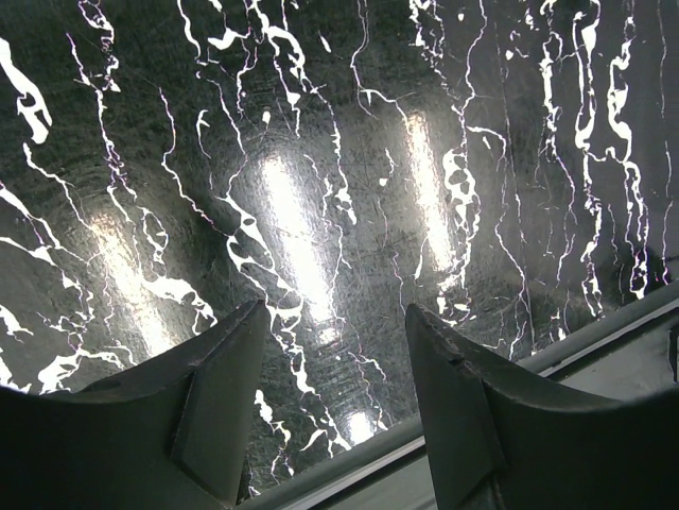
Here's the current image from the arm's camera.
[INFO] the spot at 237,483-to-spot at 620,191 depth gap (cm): 26.2
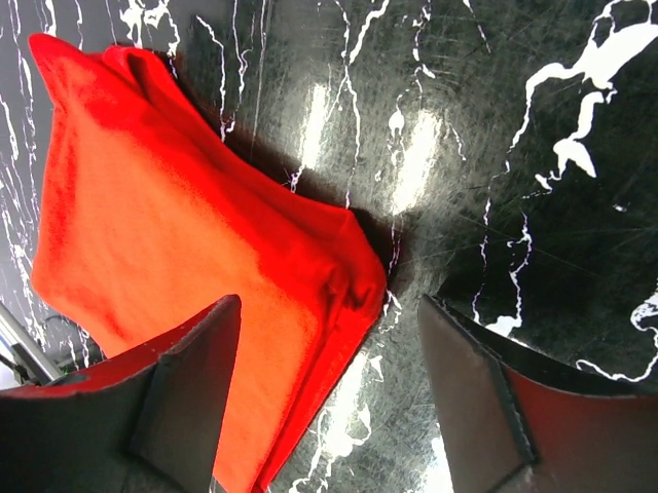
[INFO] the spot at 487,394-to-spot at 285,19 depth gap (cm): 7.2
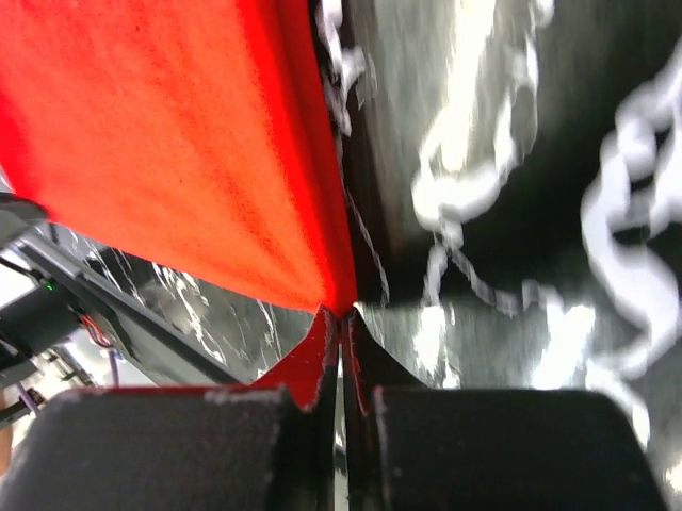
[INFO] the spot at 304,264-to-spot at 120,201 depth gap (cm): 7.0
